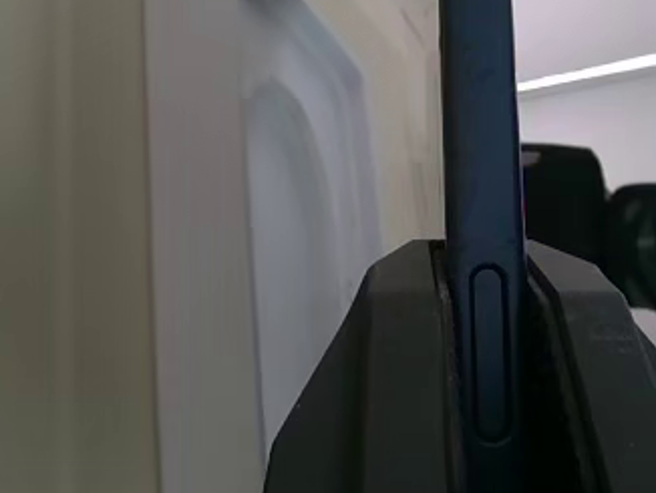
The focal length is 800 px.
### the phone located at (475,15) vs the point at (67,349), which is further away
point at (67,349)

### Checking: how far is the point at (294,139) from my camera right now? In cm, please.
24.3

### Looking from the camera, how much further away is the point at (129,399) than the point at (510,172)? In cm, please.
6.4

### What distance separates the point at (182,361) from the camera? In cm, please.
16.2

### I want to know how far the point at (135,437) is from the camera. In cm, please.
14.6

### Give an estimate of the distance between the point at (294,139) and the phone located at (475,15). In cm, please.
16.1

